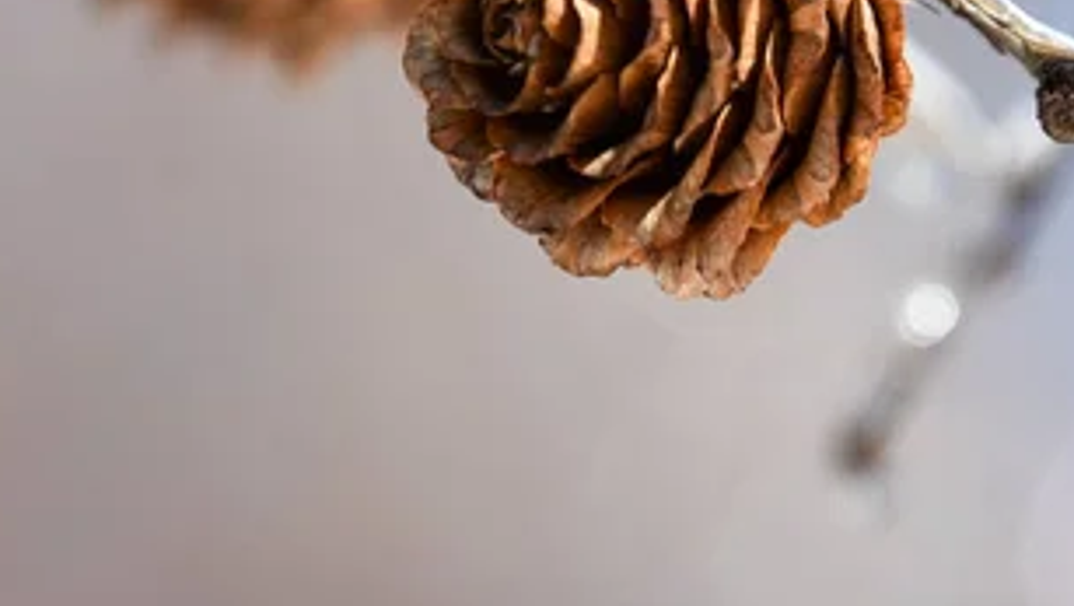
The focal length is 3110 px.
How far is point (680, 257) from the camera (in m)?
0.138
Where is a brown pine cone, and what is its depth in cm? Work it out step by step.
Location: (659, 61)
Opposite edges: (414, 22), (907, 106)
Span in the image = √((907 - 414)² + (106 - 22)²) = 500 px
Actual span ≈ 2.2 cm
Distance = focal length · actual span / span in the image = 3110 · 2.2 / 500 = 13.7 cm
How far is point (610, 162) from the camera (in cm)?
13.8
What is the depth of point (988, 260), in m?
0.211
